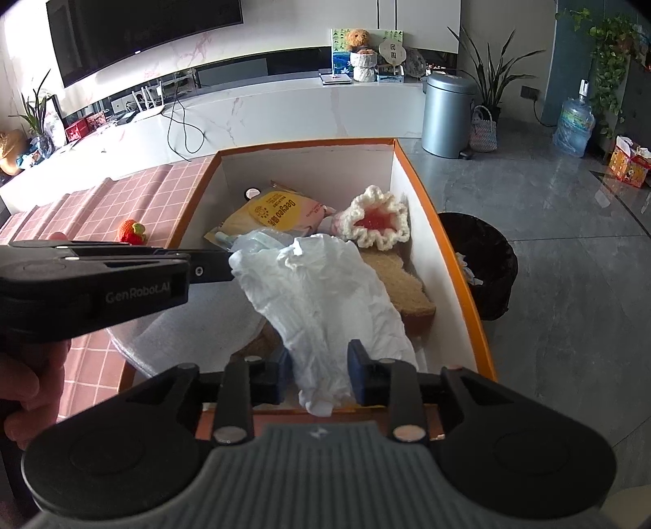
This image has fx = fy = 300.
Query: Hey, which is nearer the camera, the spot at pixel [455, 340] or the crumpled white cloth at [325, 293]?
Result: the crumpled white cloth at [325, 293]
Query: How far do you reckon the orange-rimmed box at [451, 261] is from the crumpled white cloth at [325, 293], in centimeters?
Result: about 11.4 centimeters
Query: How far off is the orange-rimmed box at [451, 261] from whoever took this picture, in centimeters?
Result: about 19.9 centimeters
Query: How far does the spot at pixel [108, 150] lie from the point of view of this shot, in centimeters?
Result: about 134.7 centimeters
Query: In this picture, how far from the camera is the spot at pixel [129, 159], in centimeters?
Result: about 142.0 centimeters
